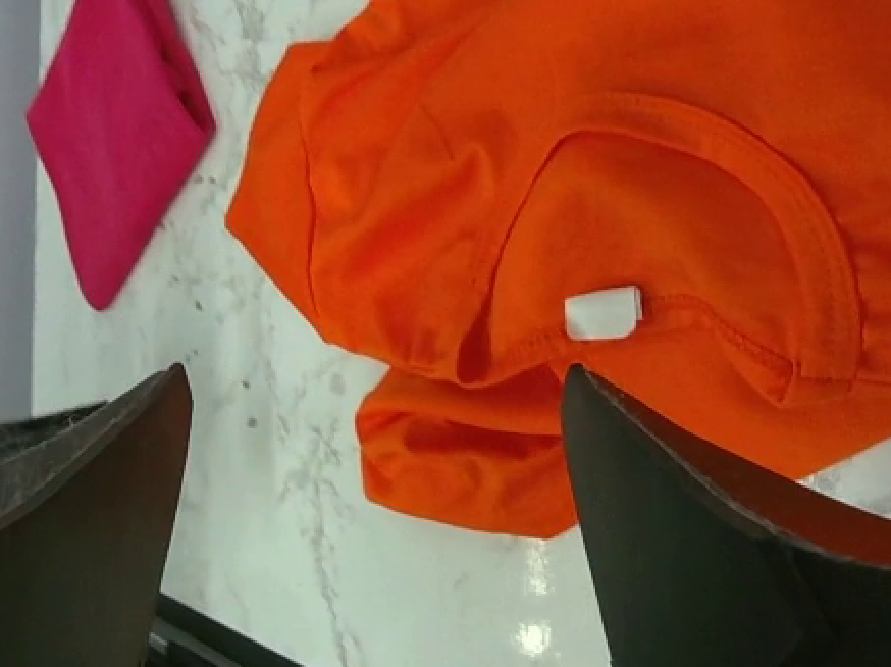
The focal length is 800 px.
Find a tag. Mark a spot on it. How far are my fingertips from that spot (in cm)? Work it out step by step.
Where the fingertips would meet: pixel (373, 390), depth: about 14.9 cm
Tag: pixel (598, 317), depth: about 28.1 cm
Ahead = object depth - fingertip depth = 28.1 - 14.9 = 13.2 cm
Right of the fingertips: about 7.7 cm
Down from the fingertips: about -0.7 cm
Total distance = sqrt(ahead^2 + right^2 + down^2) = sqrt(13.2^2 + 7.7^2 + (-0.7)^2) = 15.3 cm
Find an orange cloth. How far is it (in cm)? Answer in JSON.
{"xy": [665, 54], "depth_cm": 25.7}
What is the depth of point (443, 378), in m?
0.34
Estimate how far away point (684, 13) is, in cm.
25.4
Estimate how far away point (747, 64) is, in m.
0.24
